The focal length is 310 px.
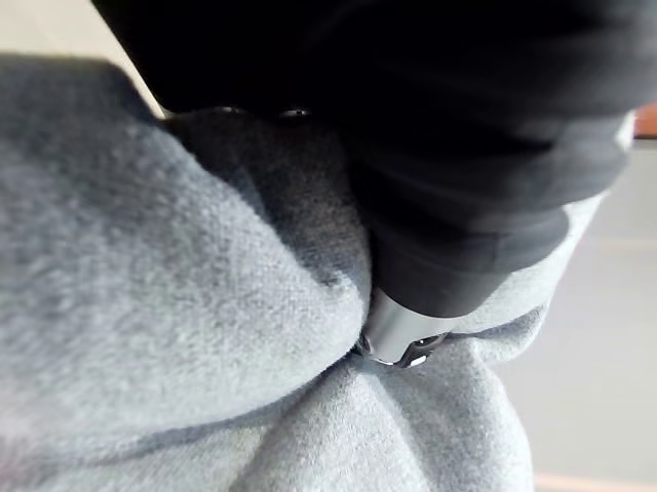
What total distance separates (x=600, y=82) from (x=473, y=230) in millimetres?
29

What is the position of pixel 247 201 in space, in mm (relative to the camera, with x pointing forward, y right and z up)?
(62, -17, 11)

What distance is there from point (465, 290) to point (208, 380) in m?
0.058

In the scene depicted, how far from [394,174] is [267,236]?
2.8 centimetres

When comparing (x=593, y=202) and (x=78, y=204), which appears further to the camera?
(x=593, y=202)

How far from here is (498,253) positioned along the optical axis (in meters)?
0.065

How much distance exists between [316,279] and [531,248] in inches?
1.83

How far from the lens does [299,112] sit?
70 mm

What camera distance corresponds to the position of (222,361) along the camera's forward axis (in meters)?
0.061

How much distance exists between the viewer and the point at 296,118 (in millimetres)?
70

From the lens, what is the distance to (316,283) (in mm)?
67

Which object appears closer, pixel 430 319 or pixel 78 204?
pixel 78 204

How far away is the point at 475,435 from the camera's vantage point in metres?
0.090

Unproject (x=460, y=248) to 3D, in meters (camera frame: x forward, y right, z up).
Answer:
(0.064, 0.026, 0.001)

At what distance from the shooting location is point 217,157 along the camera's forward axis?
6.1cm

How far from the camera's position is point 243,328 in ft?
0.204

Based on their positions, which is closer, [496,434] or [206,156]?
[206,156]

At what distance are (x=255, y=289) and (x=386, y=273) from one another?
0.029 m

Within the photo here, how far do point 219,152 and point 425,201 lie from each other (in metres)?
0.042

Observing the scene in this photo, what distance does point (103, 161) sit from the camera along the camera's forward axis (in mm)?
51

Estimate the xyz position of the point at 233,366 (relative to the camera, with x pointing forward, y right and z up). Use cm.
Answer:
(6.3, -2.1, -2.2)
